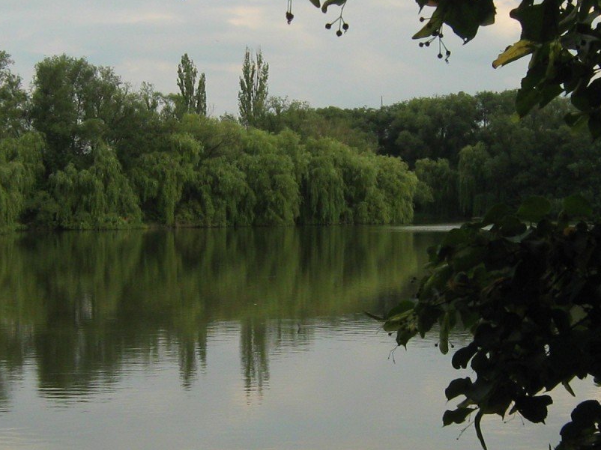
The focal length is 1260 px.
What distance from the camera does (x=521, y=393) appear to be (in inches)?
96.6

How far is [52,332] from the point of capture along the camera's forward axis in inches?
664

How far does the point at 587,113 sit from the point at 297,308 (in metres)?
17.3

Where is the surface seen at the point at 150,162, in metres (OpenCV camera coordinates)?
(-6.20, -2.56, 51.88)

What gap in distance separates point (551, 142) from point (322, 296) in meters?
19.9

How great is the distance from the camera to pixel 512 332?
8.18ft

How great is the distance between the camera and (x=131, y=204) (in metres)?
50.2

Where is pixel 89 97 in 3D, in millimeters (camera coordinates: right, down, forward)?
(-8868, -5351, 52798)

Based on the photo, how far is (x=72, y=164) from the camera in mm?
50048

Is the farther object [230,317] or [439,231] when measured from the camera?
[439,231]

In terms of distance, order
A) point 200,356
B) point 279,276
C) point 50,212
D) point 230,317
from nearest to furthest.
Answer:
1. point 200,356
2. point 230,317
3. point 279,276
4. point 50,212

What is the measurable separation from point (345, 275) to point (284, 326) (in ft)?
32.1

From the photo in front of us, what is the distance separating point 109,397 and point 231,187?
136ft

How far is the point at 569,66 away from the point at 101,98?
51008mm

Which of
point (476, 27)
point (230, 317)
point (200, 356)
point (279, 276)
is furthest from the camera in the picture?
point (279, 276)

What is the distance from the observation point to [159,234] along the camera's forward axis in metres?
47.6

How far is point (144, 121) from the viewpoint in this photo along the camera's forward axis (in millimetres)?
53357

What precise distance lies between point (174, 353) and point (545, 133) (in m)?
26.0

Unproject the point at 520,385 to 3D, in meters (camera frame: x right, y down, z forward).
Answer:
(0.42, 0.31, 2.46)

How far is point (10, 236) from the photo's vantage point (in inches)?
1731

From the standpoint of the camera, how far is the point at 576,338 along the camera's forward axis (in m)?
2.45

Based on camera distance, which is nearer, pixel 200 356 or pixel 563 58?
pixel 563 58

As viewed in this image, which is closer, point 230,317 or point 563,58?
point 563,58
